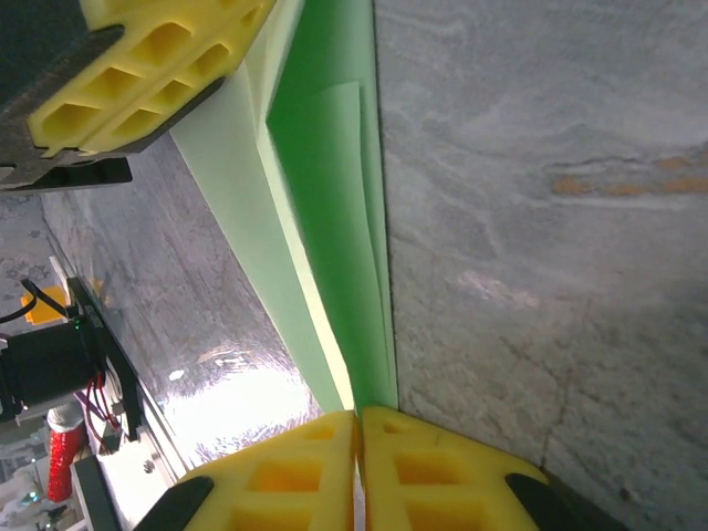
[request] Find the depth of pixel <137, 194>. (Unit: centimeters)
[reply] From where the picture was taken, pixel <137, 194> is about 20.6 centimeters away.
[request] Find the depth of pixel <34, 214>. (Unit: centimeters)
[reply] From where the picture was taken, pixel <34, 214> is about 59.0 centimeters away.
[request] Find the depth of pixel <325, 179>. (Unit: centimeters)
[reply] From where the picture was taken, pixel <325, 179> is about 8.9 centimeters away.
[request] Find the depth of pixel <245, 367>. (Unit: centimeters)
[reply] From where the picture was taken, pixel <245, 367> is about 15.0 centimeters away.
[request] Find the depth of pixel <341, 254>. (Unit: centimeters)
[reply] From where the picture was taken, pixel <341, 254> is about 9.1 centimeters away.
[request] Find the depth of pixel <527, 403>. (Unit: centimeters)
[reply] From where the picture was taken, pixel <527, 403> is about 6.6 centimeters away.
